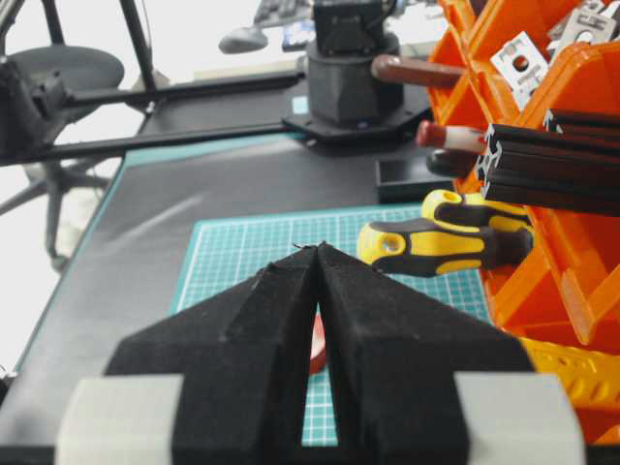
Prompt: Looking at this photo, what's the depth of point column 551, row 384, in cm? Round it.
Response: 7 centimeters or so.

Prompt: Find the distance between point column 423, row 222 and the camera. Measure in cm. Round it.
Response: It's 33 centimeters away.

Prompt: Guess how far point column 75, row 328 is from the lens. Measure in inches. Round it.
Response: Roughly 23 inches.

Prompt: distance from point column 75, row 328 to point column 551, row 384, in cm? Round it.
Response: Approximately 57 centimeters.

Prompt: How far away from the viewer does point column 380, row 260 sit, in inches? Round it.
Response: I'd say 13 inches.

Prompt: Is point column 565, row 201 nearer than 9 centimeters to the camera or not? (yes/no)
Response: No

